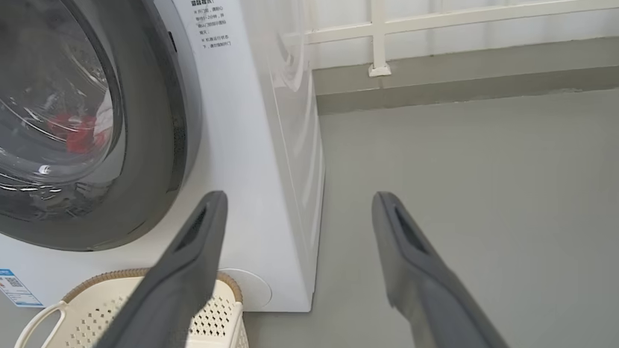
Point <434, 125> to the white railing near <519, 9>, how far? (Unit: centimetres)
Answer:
Approximately 52.1 centimetres.
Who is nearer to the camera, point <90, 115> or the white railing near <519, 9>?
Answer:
Point <90, 115>.
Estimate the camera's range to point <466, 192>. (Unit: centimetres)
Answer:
85.0 centimetres from the camera.
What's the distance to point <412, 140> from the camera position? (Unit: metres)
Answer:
Around 1.072 metres.
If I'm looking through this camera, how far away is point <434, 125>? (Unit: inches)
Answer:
Point <434, 125> sits about 44.4 inches away.
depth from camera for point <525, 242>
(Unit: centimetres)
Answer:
The depth is 70.6 centimetres.
